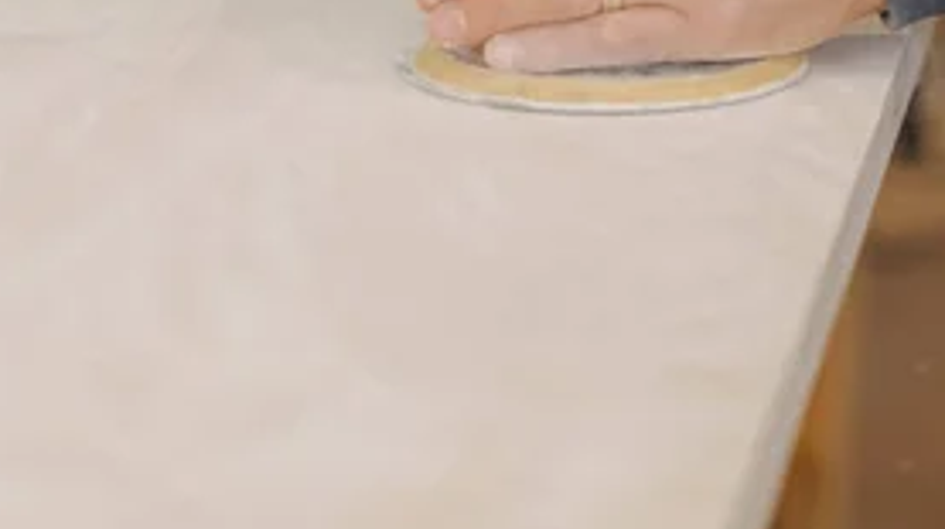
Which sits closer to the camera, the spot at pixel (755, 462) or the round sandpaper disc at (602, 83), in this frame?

The spot at pixel (755, 462), it seems.

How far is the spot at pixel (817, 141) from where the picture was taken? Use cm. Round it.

The spot at pixel (817, 141) sits about 150 centimetres away.

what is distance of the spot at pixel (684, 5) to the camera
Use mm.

Around 1528 millimetres.

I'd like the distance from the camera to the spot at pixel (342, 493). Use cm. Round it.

The depth is 126 centimetres.

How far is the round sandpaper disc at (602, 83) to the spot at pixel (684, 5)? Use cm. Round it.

4 centimetres

